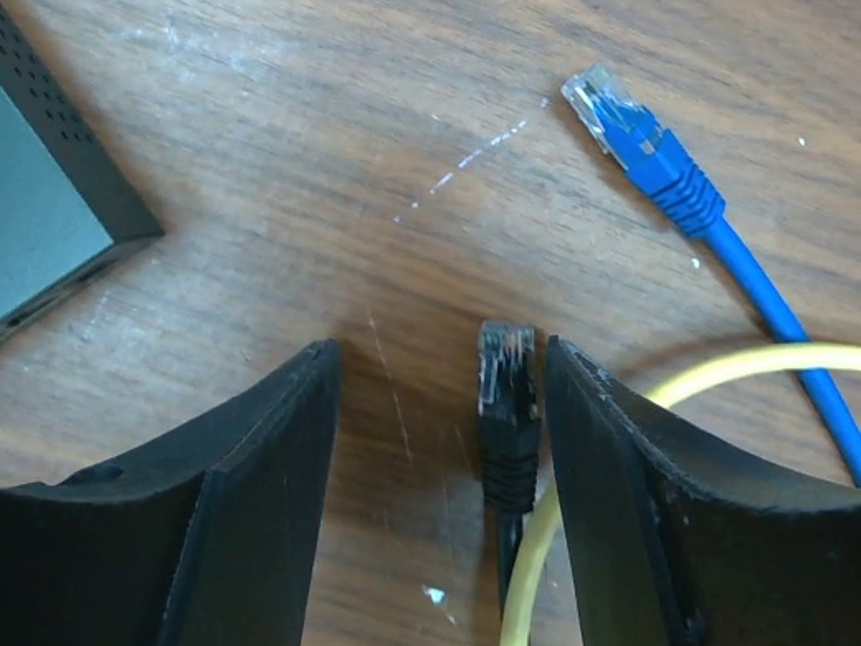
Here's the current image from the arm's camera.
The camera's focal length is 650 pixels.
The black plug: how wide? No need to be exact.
13 mm

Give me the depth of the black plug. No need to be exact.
145 mm

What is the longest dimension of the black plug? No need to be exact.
62 mm

